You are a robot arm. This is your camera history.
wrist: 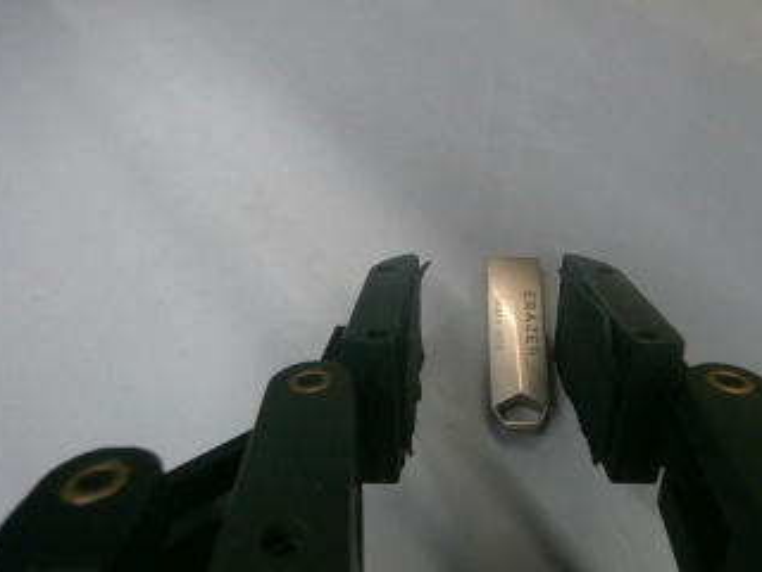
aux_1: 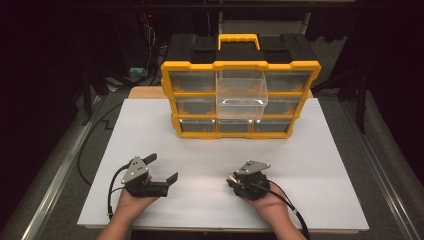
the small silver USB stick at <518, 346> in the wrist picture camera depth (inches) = 4
